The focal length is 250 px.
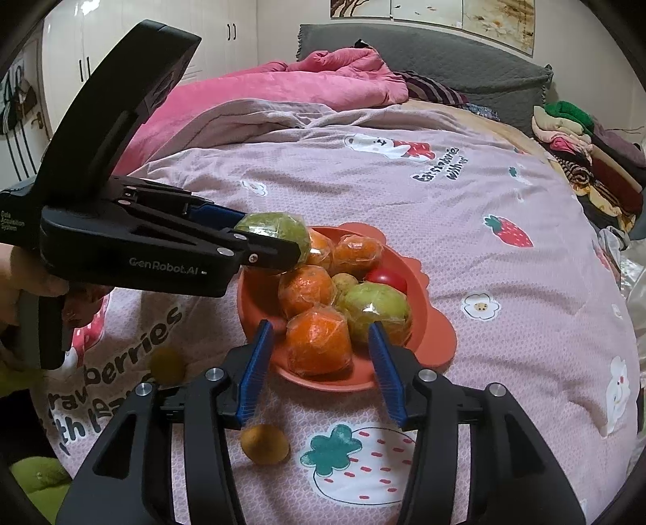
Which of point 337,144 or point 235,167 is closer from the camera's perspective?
point 235,167

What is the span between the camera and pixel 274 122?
1.401 feet

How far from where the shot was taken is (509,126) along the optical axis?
1077 mm

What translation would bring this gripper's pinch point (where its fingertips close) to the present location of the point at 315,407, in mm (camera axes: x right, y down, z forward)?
(-4, 48, 2)

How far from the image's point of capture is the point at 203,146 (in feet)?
1.228

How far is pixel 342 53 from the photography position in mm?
1049

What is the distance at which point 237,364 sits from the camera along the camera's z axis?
0.085 meters

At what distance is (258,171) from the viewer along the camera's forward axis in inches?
11.32

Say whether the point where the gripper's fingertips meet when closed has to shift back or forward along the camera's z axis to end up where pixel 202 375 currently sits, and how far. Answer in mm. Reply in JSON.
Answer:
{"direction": "back", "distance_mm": 56}

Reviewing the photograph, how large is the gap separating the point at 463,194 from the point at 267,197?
0.262 m

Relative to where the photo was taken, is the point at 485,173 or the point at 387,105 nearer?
the point at 485,173

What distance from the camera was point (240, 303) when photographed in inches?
6.35

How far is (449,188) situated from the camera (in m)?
0.303

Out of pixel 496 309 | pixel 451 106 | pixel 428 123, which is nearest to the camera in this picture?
pixel 496 309

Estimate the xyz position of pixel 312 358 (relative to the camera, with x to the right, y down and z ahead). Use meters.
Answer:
(-0.004, 0.049, 0.127)

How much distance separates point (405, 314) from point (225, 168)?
288mm

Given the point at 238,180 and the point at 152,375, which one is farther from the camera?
the point at 238,180

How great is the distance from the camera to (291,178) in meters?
0.278

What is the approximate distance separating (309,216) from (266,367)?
18.2 centimetres

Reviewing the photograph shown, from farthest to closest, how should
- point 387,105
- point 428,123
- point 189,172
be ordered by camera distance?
point 387,105 → point 428,123 → point 189,172

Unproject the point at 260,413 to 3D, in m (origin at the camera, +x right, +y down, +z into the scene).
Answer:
(-0.037, 0.090, 0.129)

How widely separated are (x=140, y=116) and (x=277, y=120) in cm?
41.1

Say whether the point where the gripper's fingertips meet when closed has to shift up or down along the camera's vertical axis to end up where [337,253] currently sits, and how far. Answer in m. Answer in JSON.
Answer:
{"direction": "up", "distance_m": 0.046}

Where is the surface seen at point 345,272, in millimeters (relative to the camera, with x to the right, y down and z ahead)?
(19, 5, 191)

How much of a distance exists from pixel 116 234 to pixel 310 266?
5.03 inches

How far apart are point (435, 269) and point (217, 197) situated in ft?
0.844

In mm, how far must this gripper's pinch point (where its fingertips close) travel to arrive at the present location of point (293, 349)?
19
